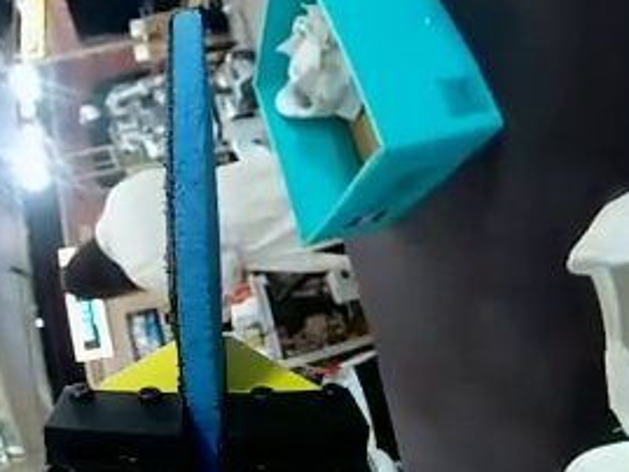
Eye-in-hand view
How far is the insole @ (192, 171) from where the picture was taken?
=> 9.1 cm
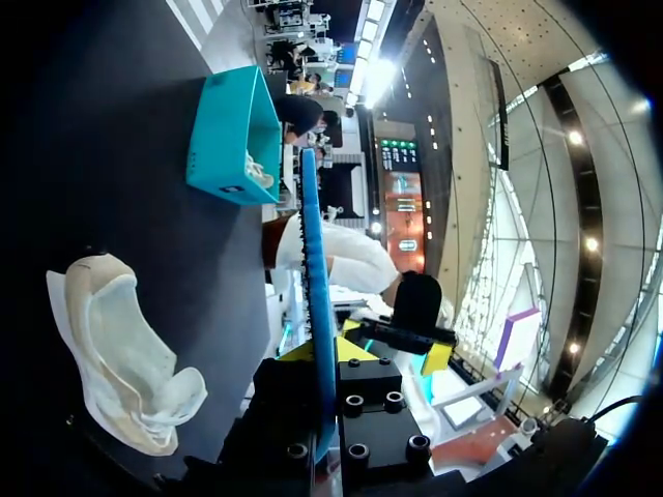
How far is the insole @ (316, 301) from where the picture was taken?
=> 7.1 cm
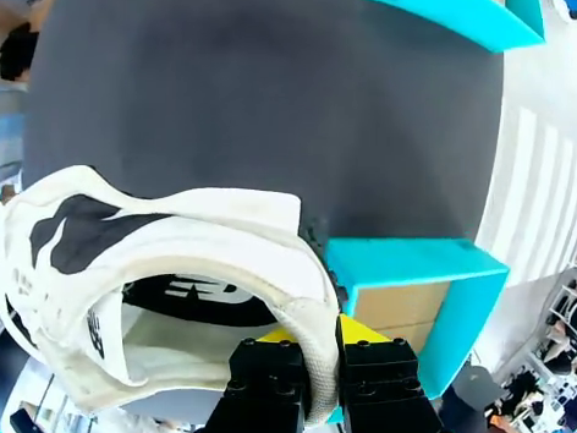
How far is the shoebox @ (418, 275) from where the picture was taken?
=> 29.3 cm
